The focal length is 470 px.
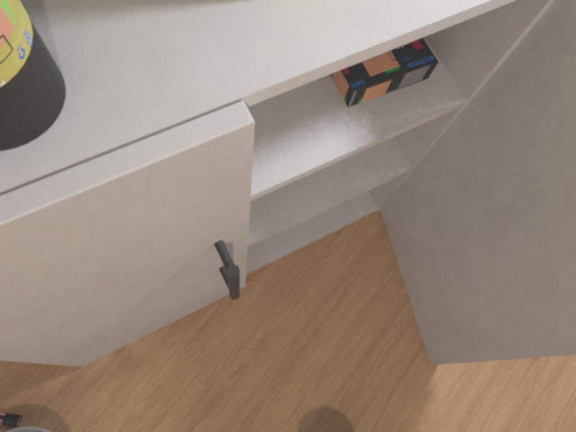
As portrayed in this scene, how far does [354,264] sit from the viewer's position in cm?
69.5

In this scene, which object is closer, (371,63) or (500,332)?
(371,63)

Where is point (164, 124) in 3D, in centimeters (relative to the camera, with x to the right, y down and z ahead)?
(-6.1, -4.5, 23.3)

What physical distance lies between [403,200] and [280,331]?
9.69 inches

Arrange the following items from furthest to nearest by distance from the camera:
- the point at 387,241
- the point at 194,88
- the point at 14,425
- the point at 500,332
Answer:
the point at 387,241, the point at 14,425, the point at 500,332, the point at 194,88

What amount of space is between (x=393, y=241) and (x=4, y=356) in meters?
0.503

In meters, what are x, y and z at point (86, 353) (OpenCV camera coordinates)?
(-0.235, 0.160, 0.549)

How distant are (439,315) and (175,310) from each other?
33.0 cm

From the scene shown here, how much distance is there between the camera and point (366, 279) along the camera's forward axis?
0.689 m

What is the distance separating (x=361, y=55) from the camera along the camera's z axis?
0.867ft

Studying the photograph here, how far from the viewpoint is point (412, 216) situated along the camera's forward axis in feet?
2.019

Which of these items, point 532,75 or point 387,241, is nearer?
point 532,75

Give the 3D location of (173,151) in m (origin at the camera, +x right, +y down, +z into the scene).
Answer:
(-0.056, -0.031, 0.229)

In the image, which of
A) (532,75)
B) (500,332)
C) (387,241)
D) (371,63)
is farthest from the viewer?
(387,241)

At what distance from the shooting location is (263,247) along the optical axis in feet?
2.226

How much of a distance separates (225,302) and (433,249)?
0.290 m

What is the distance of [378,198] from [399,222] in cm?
5.6

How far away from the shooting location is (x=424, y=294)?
2.063ft

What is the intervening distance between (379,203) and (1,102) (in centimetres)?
57.3

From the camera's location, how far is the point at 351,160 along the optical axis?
571mm

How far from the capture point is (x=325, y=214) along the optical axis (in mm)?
704

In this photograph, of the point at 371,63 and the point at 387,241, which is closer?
the point at 371,63

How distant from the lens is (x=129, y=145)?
0.228 metres
